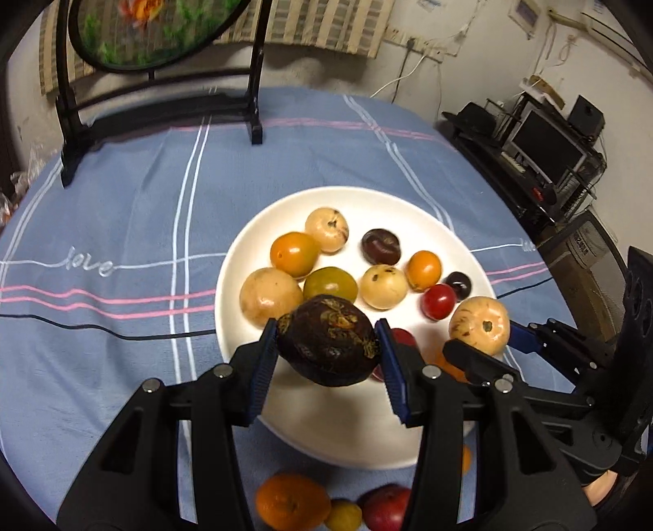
Q1. After exchanging the positions of the dark purple fruit at (459,281) and the dark brown fruit at (327,340), would the camera see the dark brown fruit at (327,340) as the nearer of the two?
A1. no

Q2. Relative to the dark purple fruit at (459,281), does the dark brown fruit at (327,340) belong to the foreground or the background of the shot?
A2. the foreground

Q3. To crop the dark purple fruit at (459,281) out of this picture while leaving the dark brown fruit at (327,340) in, which edge, left or right, should the crop come from?
A3. right

Q4. Someone faces the lens and wants the dark purple fruit at (459,281). Starting from the dark brown fruit at (327,340), which way should they reach, their right or left?
A4. left

